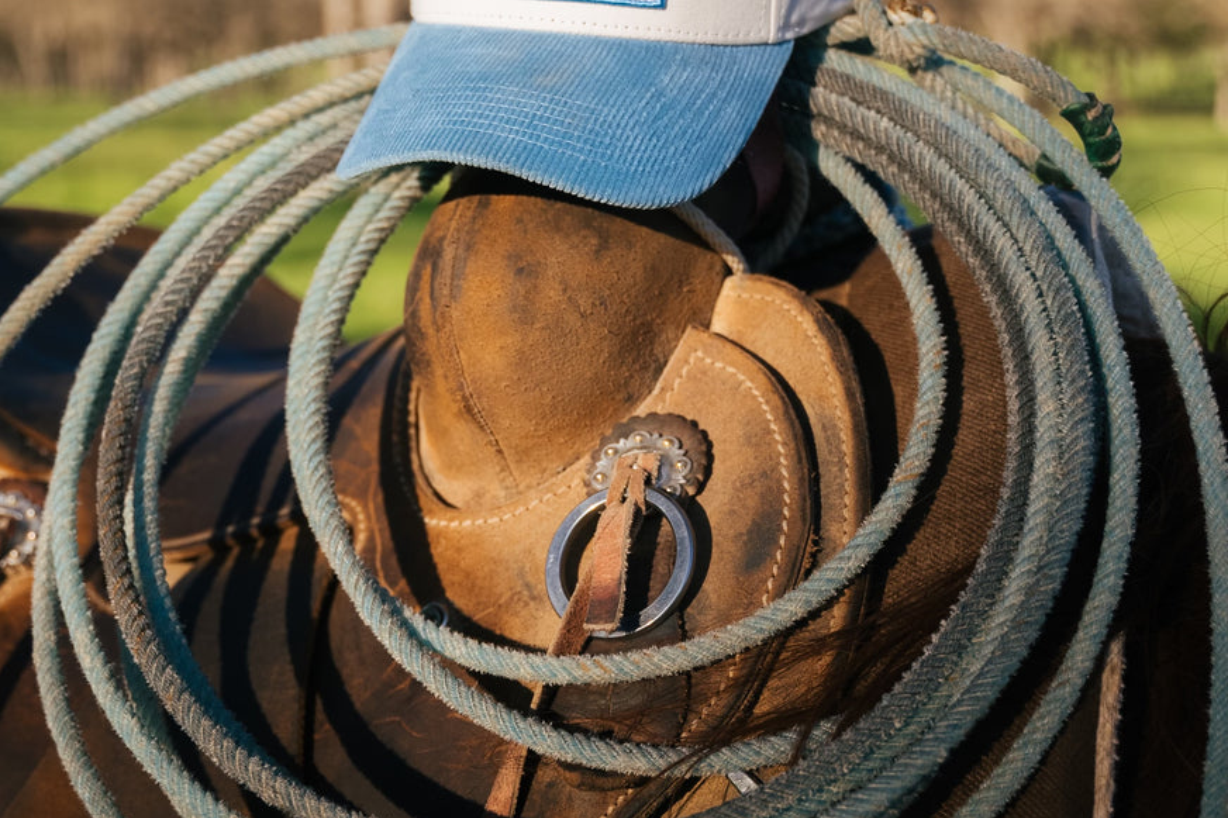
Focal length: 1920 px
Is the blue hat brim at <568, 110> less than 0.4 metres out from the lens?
No.
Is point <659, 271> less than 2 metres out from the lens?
Yes.
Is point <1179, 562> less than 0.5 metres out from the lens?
No.
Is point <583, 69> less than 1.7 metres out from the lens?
Yes.
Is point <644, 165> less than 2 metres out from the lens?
Yes.
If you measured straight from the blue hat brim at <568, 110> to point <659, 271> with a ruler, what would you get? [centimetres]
8.9
